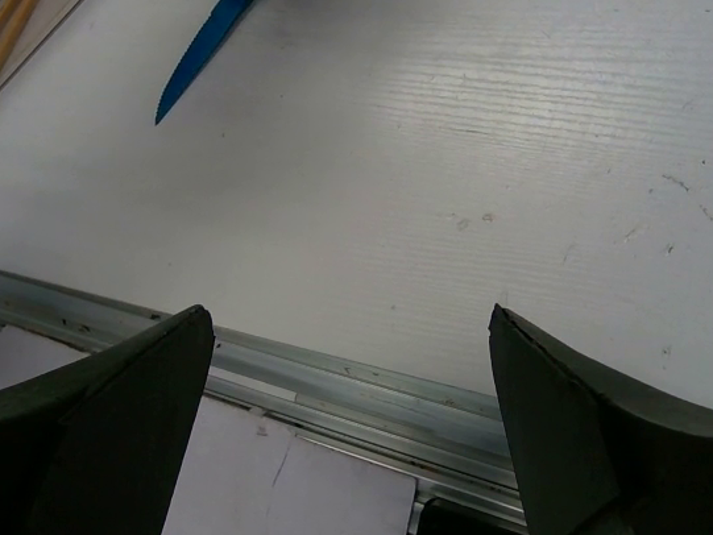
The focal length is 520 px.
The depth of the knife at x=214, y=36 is 35.7 cm.
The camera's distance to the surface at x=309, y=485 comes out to 35.2 cm.
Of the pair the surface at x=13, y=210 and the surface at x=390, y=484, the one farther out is the surface at x=13, y=210.
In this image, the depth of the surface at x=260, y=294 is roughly 36.0 cm.
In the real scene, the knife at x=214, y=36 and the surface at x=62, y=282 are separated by 22.9 cm, point to point.
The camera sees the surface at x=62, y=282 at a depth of 41.9 cm.
